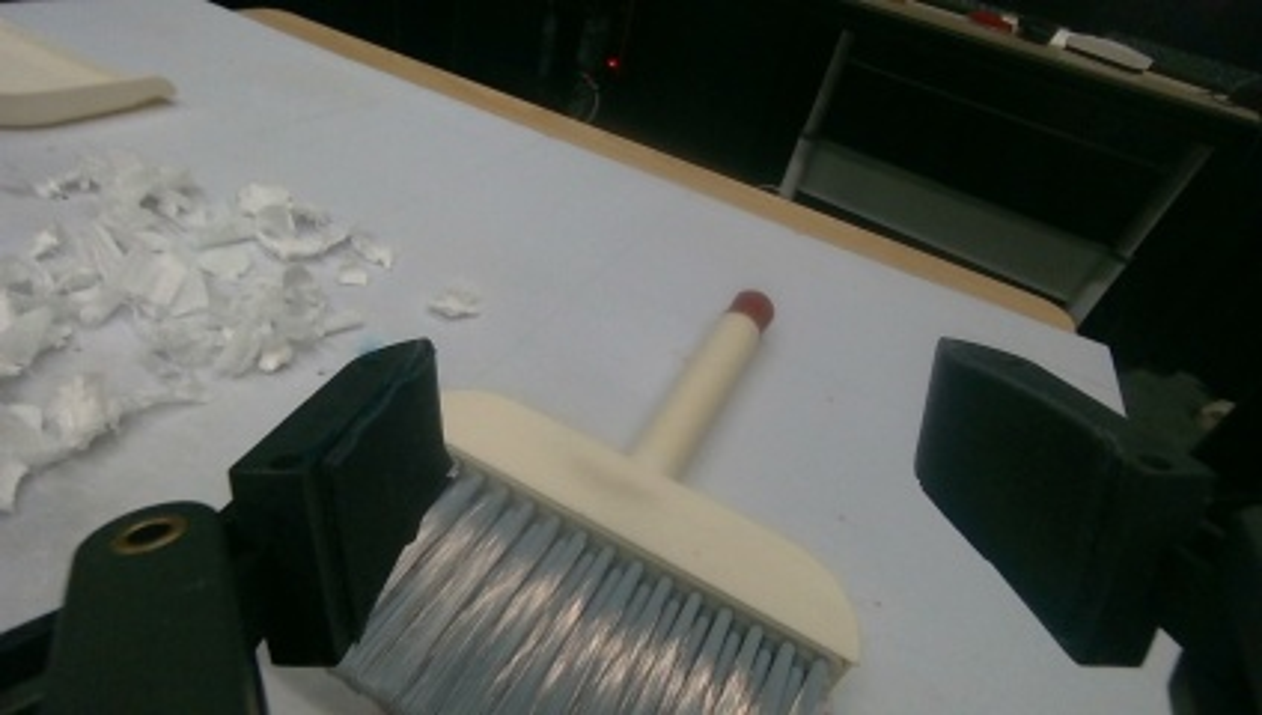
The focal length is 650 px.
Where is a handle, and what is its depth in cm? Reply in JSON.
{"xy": [671, 436], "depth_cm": 25.6}
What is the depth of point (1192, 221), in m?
1.337
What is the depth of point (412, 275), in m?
0.313
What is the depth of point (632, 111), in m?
2.031
